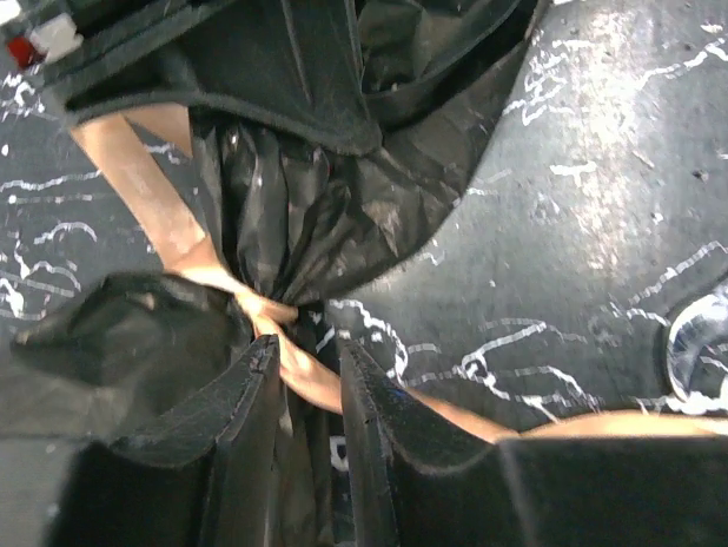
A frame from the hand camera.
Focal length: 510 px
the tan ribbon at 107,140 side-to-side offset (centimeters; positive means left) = 10.2
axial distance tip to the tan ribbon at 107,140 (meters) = 0.137
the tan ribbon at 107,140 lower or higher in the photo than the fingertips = higher
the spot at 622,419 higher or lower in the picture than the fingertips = lower
